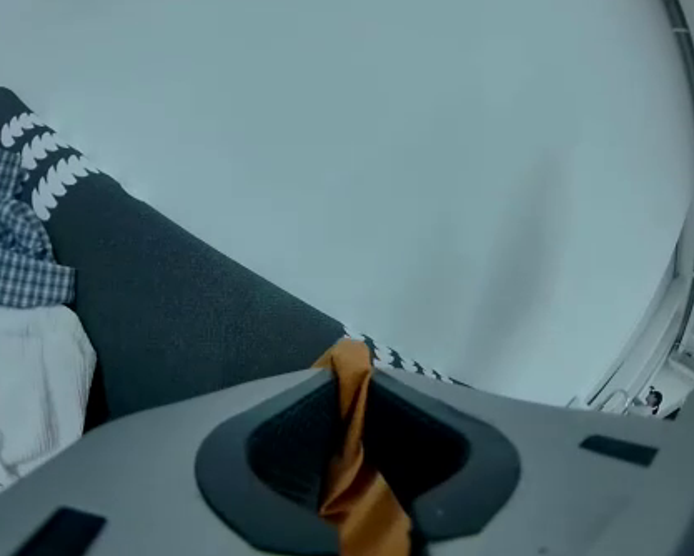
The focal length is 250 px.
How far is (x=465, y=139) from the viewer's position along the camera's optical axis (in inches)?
14.25

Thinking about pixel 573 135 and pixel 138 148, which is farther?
pixel 573 135

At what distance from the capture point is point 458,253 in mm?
445

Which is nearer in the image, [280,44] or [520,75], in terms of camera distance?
[280,44]

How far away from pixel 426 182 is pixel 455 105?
14.2cm

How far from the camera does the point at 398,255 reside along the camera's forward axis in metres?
0.416

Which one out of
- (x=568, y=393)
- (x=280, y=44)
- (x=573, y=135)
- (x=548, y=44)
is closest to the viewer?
(x=280, y=44)

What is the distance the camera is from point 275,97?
28.3 centimetres

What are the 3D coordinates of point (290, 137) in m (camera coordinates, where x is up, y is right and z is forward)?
(0.193, -0.080, 0.309)

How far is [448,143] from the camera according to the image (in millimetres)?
360

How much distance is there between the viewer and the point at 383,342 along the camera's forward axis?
1.573 ft

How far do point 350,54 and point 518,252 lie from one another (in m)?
0.504

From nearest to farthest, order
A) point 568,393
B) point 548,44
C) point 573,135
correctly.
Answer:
point 548,44, point 573,135, point 568,393

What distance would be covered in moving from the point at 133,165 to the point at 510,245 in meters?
0.684

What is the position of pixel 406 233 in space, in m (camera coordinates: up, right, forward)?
(0.073, 0.100, 0.405)

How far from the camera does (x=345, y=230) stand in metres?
0.379

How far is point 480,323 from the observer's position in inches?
20.99

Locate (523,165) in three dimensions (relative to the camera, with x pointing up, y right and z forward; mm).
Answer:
(216, 354, 406)

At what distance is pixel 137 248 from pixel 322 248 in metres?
0.253

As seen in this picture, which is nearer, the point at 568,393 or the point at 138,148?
the point at 138,148

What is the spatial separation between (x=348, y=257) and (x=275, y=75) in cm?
29.0

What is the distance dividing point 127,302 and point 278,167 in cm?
26.3

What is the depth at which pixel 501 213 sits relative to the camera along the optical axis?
43.6 cm
